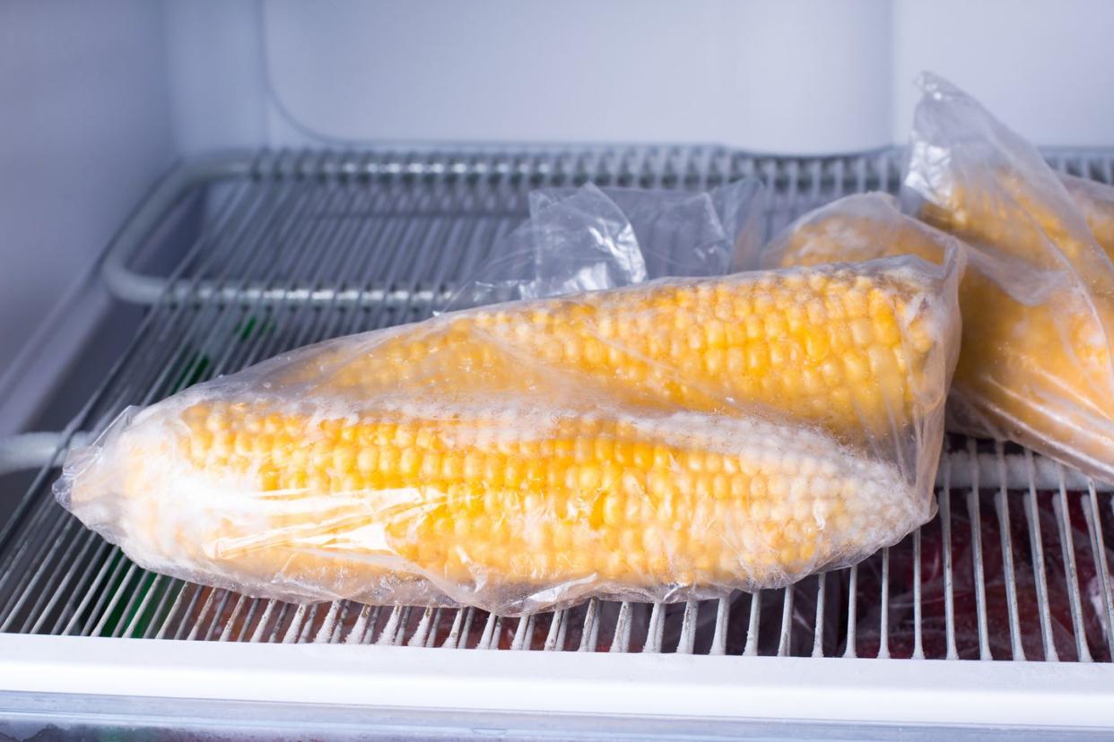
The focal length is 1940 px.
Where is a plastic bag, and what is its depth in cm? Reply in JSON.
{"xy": [557, 436], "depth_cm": 46.2}
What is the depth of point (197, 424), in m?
0.473
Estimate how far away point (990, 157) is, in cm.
57.8
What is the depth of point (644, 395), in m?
0.480
